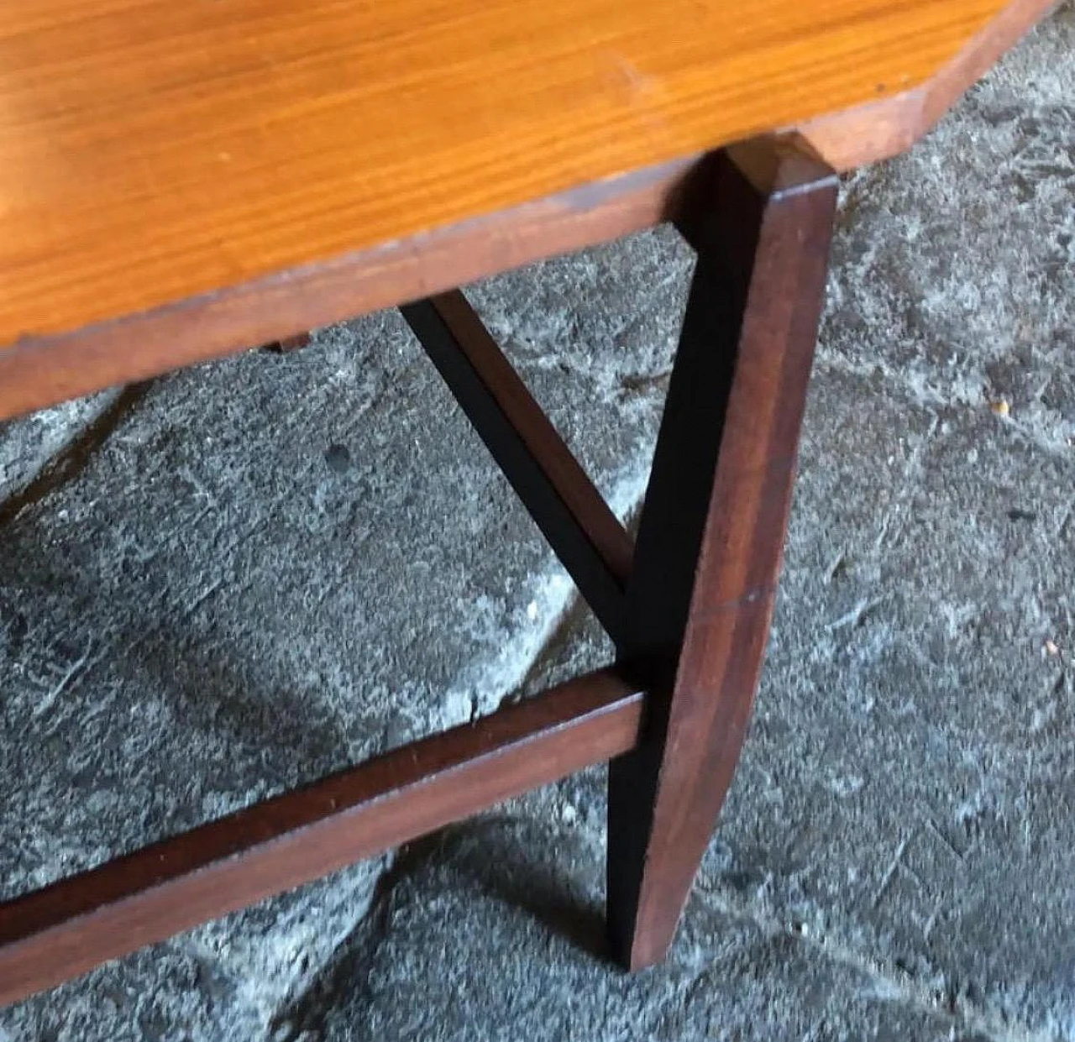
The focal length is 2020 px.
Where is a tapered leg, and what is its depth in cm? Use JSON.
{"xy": [712, 523], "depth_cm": 91.3}
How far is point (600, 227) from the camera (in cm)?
80.8
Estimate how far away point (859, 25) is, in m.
0.848
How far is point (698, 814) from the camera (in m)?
1.107
